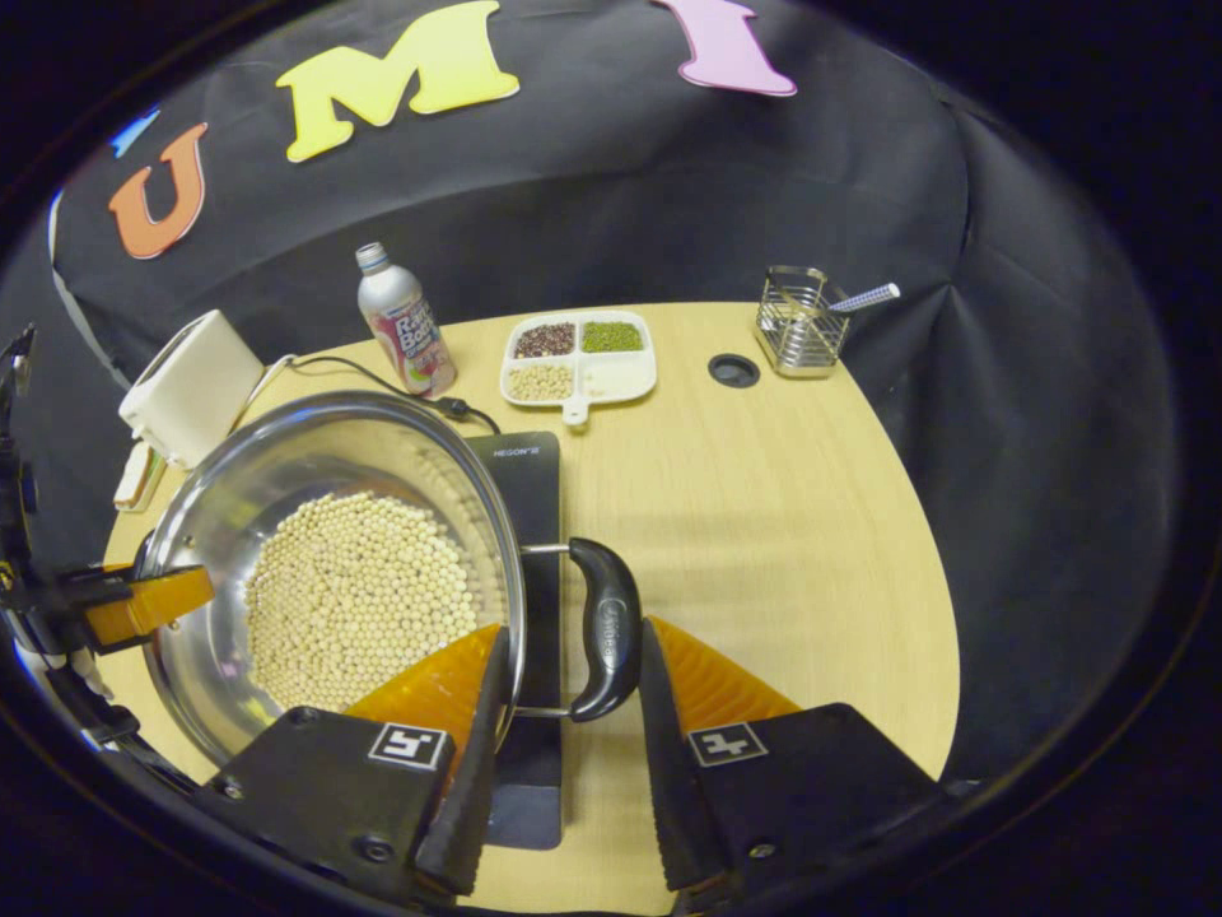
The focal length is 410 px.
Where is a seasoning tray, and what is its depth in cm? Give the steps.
Location: (615, 377)
Opposite edges: (500, 372), (654, 363)
Size in the image = sqrt((654 - 500)**2 + (372 - 363)**2) = 154 px
Actual size ~ 16.0 cm
Depth = focal length * actual size / size in the image = 410 * 16.0 / 154 = 42.6 cm
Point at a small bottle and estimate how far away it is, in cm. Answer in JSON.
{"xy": [393, 307], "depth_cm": 33.5}
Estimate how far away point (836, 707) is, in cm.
6.5
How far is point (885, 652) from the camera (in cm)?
20.2
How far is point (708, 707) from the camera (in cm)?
8.2
